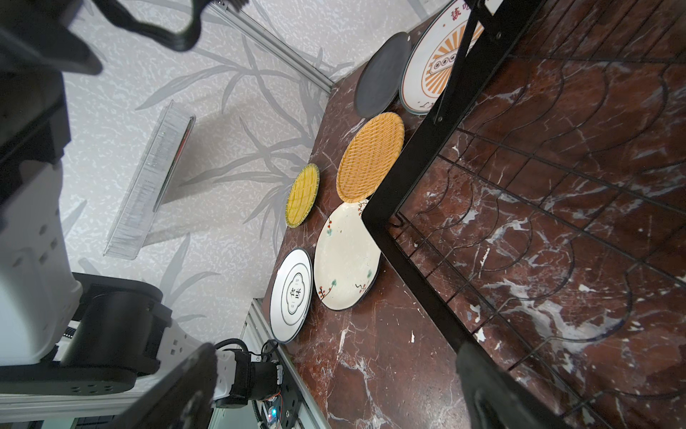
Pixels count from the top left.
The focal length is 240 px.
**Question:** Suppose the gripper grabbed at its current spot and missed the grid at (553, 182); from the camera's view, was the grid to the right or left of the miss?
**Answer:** Right

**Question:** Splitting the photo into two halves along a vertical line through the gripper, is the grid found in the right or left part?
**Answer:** Right

